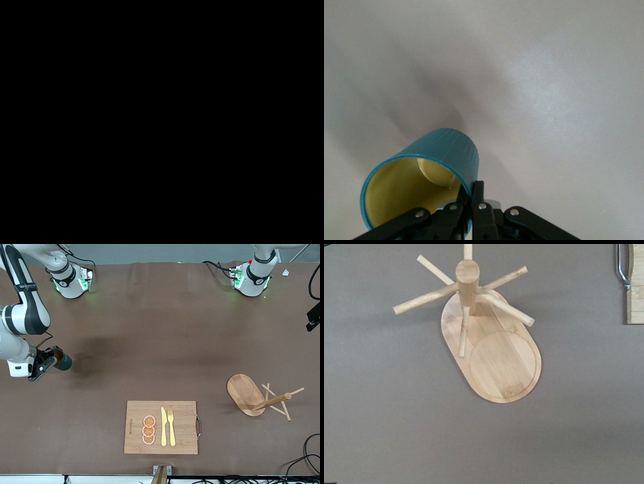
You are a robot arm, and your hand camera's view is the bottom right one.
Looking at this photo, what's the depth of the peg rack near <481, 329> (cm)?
63.7 centimeters
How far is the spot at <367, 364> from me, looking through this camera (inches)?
25.1 inches
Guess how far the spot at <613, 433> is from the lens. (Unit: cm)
66.2 centimeters
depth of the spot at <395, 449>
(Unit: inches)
25.3 inches
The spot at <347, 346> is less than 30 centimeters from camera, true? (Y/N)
N
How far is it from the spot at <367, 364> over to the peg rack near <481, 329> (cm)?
21.5 centimeters
